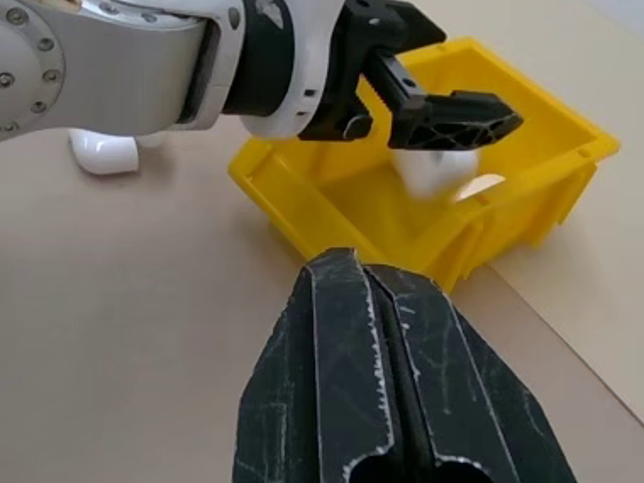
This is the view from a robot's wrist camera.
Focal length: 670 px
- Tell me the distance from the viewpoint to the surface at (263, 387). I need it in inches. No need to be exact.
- Looks like 3in.
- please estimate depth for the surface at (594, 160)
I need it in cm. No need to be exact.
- Roughly 37cm from the viewpoint.
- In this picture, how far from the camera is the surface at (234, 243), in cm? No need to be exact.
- Close to 34cm.
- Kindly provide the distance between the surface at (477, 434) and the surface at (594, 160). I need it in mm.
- They're about 339mm apart.
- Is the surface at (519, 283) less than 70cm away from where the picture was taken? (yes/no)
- Yes.
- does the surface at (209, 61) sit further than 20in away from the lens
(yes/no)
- No.
